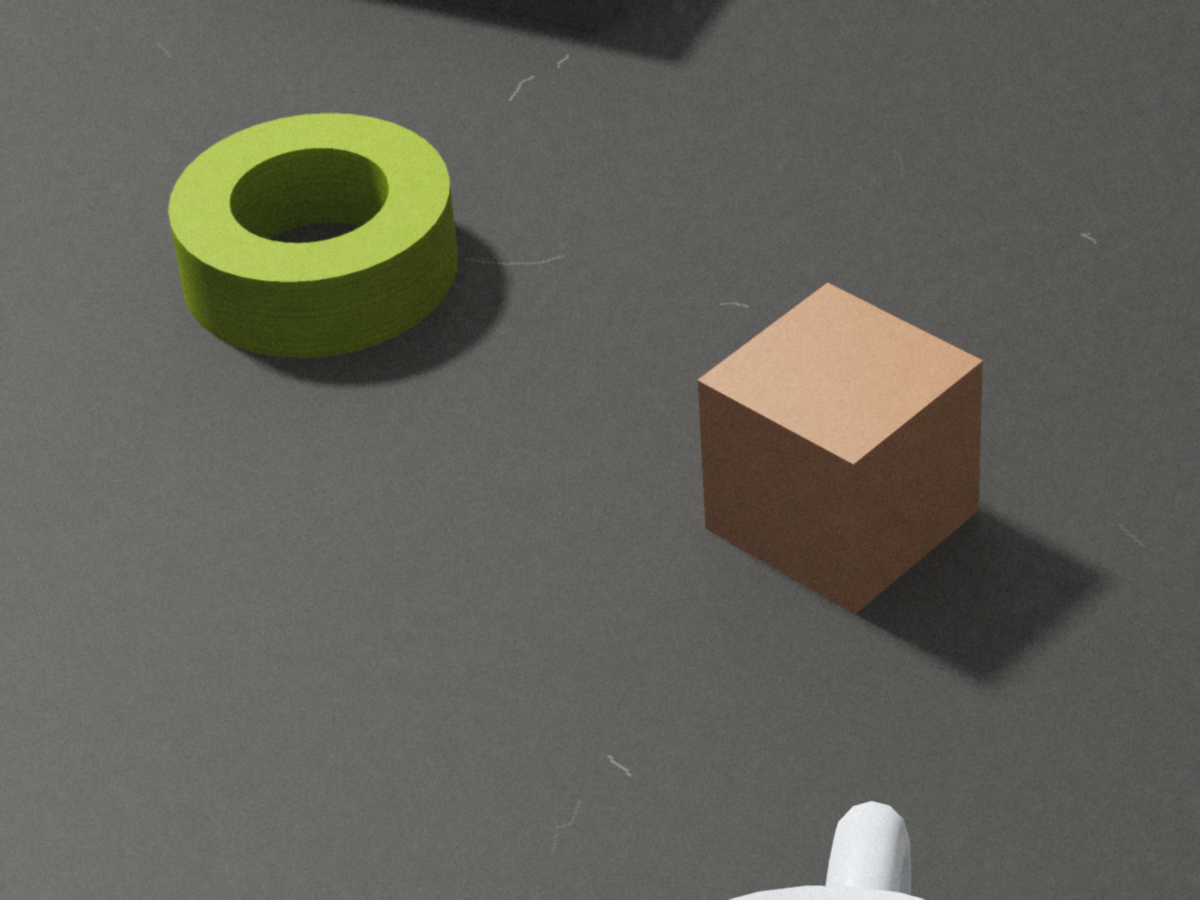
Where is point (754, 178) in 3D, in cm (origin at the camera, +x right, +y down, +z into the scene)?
(3.2, -5.6, 65.7)

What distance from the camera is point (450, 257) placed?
2.075 feet

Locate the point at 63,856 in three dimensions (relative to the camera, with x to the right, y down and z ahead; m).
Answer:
(-0.089, 0.068, 0.526)

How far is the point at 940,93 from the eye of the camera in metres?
0.676

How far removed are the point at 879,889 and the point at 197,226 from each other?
0.843 feet

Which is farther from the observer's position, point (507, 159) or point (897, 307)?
point (507, 159)

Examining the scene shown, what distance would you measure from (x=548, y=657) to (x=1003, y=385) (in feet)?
0.360

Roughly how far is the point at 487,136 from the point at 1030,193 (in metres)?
0.116

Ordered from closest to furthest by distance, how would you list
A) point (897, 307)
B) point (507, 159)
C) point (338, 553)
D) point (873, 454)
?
point (873, 454)
point (338, 553)
point (897, 307)
point (507, 159)

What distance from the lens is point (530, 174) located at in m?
0.663

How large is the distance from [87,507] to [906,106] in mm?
199

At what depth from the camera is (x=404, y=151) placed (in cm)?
63.9

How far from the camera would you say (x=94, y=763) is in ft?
1.777

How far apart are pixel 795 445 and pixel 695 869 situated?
77 millimetres

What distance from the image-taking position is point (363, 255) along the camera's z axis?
614 mm

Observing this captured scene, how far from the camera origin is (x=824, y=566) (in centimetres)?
55.7

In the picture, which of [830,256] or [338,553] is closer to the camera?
[338,553]

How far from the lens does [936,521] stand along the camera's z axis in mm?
566

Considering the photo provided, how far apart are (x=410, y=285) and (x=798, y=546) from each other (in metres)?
0.107

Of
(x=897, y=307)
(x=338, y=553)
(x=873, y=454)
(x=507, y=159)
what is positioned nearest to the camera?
(x=873, y=454)

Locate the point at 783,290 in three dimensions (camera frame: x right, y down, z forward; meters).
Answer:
(0.036, -0.032, 0.628)

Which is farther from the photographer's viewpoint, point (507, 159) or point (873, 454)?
point (507, 159)

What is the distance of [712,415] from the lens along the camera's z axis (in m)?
0.556
